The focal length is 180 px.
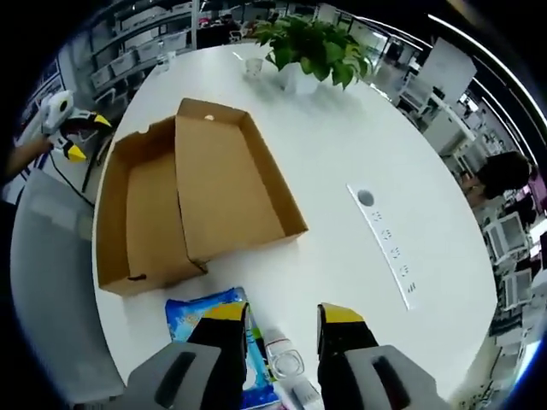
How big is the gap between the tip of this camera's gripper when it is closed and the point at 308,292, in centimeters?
14.6

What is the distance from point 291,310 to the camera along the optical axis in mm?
243

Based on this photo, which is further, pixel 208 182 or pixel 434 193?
pixel 434 193

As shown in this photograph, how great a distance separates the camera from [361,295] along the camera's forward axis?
265mm

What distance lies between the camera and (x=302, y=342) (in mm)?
223

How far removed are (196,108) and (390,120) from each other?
68.9cm

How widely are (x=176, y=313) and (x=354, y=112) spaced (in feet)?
2.334

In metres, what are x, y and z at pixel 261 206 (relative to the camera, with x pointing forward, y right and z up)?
(0.282, -0.030, 0.020)

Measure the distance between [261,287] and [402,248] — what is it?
0.960 ft

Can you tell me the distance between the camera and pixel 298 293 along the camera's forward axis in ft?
0.840

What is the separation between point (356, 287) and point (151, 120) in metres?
0.673

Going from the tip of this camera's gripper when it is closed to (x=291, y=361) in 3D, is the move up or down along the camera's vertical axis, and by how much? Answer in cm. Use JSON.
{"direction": "down", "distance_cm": 6.5}

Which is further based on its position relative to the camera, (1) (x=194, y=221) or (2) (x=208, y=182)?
(2) (x=208, y=182)

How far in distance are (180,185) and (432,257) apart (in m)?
0.526

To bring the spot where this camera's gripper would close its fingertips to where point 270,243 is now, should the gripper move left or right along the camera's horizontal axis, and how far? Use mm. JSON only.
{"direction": "left", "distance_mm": 24}

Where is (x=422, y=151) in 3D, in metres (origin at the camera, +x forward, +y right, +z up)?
(0.509, 0.549, 0.264)

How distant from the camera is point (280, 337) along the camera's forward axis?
0.535 ft

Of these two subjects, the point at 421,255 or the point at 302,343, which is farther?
the point at 421,255

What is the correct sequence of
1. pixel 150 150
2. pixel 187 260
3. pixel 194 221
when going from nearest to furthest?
pixel 187 260 < pixel 194 221 < pixel 150 150

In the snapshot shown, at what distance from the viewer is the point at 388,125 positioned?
0.531 m

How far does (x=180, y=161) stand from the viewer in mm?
224

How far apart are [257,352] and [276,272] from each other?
124mm

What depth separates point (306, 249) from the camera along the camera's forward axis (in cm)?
28.7

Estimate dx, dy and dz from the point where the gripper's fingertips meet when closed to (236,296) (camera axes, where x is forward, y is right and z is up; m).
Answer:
(0.092, -0.071, -0.048)

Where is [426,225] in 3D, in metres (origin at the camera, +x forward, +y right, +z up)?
(0.351, 0.366, -0.017)

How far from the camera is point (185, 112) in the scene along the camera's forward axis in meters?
0.276

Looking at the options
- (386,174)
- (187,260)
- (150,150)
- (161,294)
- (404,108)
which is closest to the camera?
(187,260)
